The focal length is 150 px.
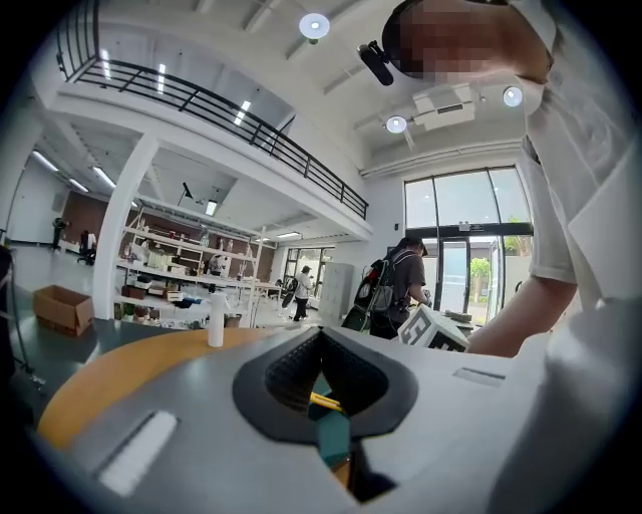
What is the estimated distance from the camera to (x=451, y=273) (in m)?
3.15

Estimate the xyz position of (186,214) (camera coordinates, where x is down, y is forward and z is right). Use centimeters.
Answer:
(-56.7, 166.6, -188.3)

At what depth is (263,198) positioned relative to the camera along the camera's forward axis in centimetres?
321.6

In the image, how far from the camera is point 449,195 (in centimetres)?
340.7

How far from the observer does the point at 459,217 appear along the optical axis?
10.354ft

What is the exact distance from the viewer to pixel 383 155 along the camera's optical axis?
14.825ft

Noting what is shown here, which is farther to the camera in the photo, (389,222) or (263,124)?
(389,222)

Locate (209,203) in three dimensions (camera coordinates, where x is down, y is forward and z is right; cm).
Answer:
(-113.9, 280.2, -246.2)

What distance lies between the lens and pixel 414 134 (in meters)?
3.58

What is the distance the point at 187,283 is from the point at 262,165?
600.1 cm

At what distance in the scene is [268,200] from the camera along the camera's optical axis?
10.852 ft

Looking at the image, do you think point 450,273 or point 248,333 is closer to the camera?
point 248,333

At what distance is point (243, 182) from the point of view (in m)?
2.41

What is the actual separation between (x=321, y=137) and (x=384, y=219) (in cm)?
304.9

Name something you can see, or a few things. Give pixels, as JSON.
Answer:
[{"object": "utility knife", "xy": [324, 402]}, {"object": "person", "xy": [401, 292]}]

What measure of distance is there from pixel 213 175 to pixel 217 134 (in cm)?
109.4

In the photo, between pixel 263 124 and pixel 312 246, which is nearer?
pixel 263 124

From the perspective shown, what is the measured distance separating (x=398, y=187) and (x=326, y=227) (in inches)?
106.59
